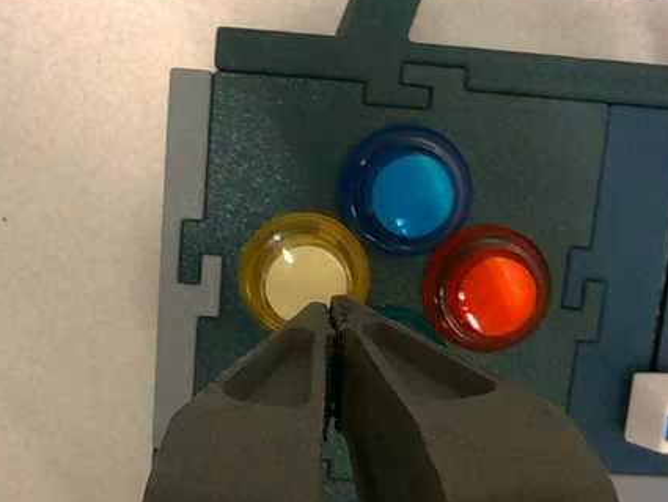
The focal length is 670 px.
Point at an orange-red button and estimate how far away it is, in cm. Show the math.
Pixel: (489, 287)
Edges: (423, 287), (549, 287)
Apparent size = 549 - 423 = 126 px
True size ~ 3.1 cm
Distance from the camera = focal length * true size / apparent size = 670 * 3.1 / 126 = 16.5 cm
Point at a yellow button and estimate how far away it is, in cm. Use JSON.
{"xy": [305, 269], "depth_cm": 16.2}
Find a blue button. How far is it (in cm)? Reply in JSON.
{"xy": [406, 189], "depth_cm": 16.0}
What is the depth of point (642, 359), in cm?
17.6
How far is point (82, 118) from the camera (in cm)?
24.8
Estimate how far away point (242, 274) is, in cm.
16.8
